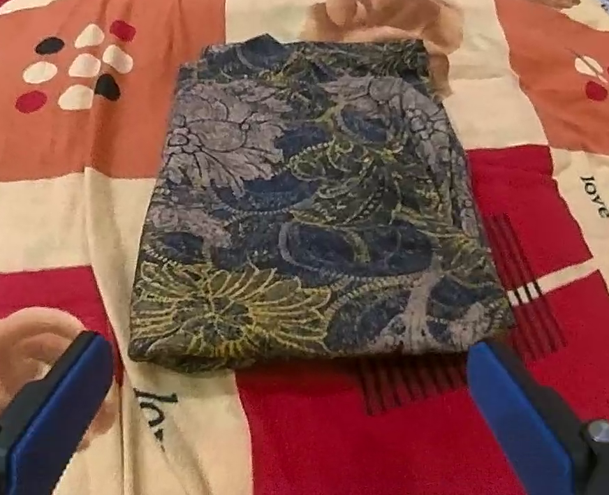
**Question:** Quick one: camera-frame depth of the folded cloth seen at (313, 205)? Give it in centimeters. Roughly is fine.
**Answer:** 26 cm

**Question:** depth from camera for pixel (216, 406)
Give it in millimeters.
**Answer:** 222 mm

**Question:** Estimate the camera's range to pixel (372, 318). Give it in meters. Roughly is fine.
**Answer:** 0.22 m

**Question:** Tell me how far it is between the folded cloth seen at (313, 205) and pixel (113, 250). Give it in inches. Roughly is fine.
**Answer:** 5 in

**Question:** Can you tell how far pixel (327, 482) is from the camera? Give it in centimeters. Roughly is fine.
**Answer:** 20 cm

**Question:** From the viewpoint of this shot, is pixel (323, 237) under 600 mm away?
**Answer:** yes

